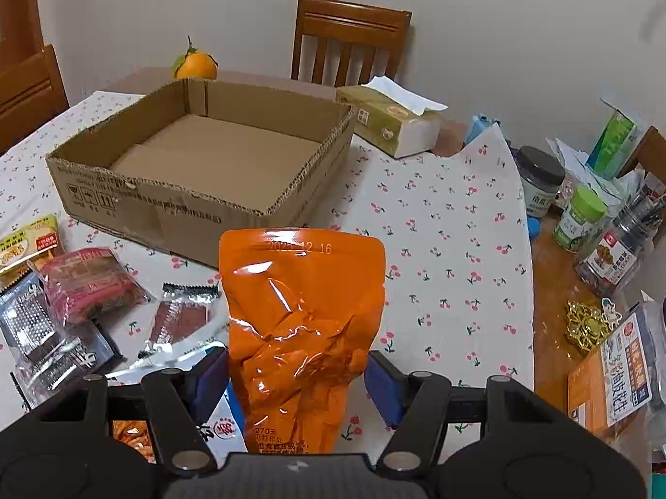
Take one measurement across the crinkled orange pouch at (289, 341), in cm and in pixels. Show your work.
Actual size ≈ 5.5 cm
Edges: (229, 341), (372, 341)
Size in the image = 372 - 229 = 143 px
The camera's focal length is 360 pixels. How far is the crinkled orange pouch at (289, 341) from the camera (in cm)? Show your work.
Depth = focal length × actual size / size in the image = 360 × 5.5 / 143 = 13.8 cm
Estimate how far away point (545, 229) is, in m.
0.393
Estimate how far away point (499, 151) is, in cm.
37.9
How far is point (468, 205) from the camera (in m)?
0.402
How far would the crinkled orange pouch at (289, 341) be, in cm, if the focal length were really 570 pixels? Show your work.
Depth = focal length × actual size / size in the image = 570 × 5.5 / 143 = 21.9 cm
